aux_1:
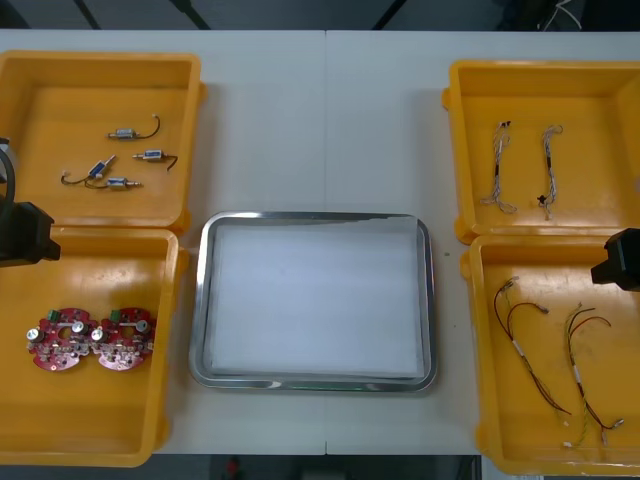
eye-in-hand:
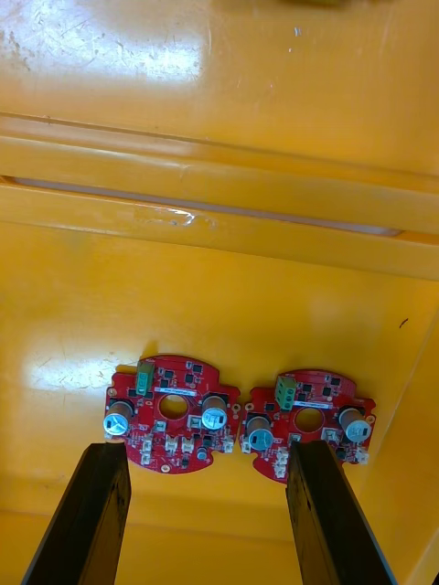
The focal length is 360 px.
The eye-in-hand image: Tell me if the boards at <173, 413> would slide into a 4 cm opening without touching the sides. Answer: No.
